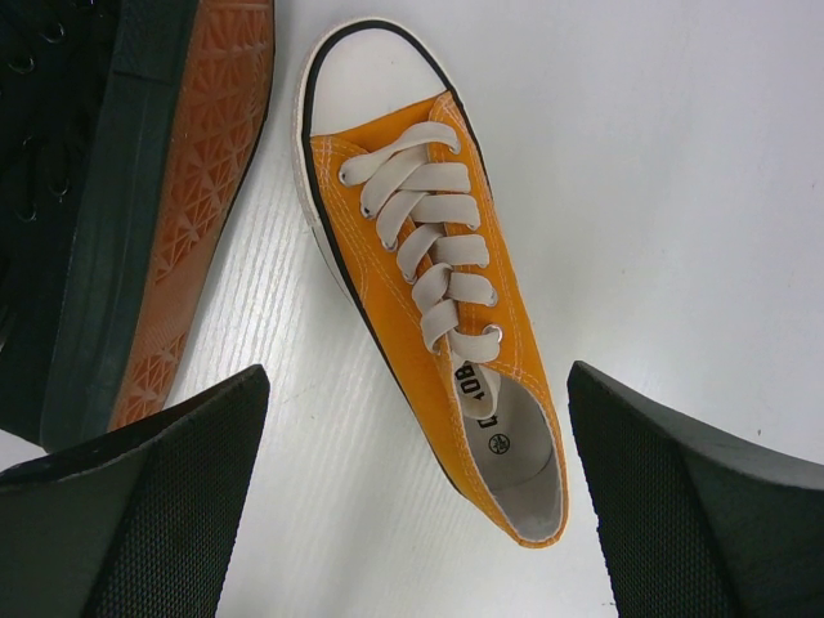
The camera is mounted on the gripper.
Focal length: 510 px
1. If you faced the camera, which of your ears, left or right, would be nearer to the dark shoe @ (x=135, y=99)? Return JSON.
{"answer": "right"}
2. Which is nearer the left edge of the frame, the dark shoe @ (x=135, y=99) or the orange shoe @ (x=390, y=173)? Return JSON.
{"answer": "the dark shoe"}
